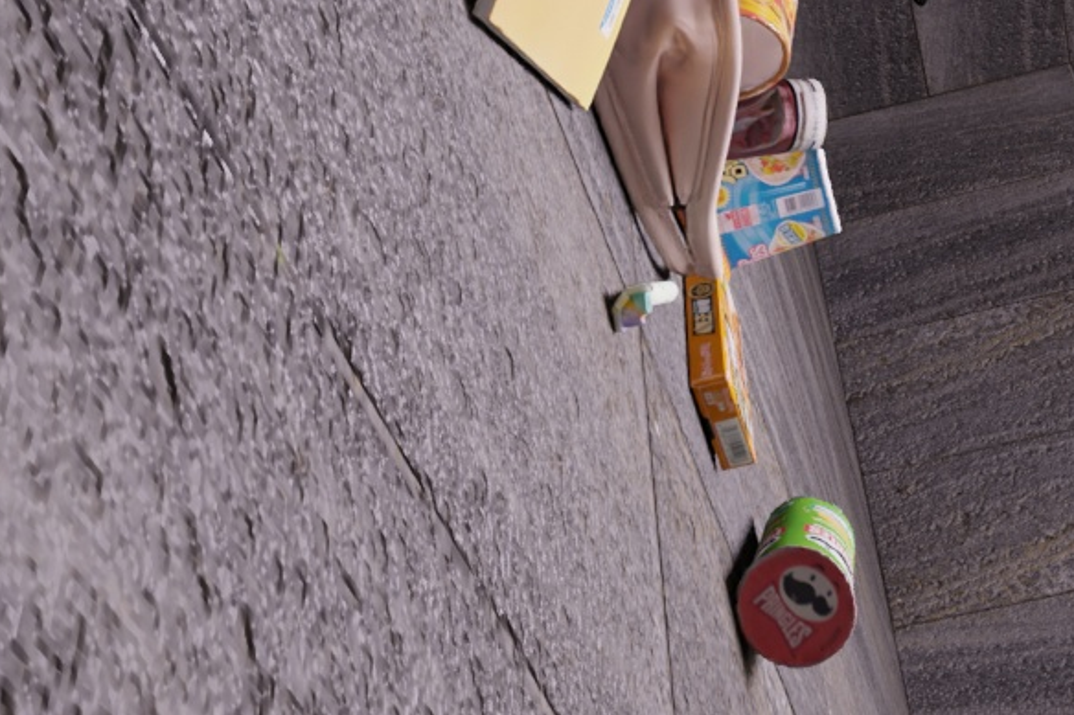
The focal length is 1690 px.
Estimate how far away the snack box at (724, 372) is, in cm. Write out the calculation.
Edge pixels: (703, 277), (730, 469)
Actual size parallel to the image plane ≈ 13.0 cm
Size in the image = √((730 − 703)² + (469 − 277)²) = 194 px
Depth = focal length × actual size / size in the image = 1690 × 13.0 / 194 = 113.2 cm
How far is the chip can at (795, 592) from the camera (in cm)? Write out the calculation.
Edge pixels: (795, 497), (795, 668)
Actual size parallel to the image plane ≈ 11.3 cm
Size in the image = 668 − 497 = 171 px
Depth = focal length × actual size / size in the image = 1690 × 11.3 / 171 = 111.7 cm
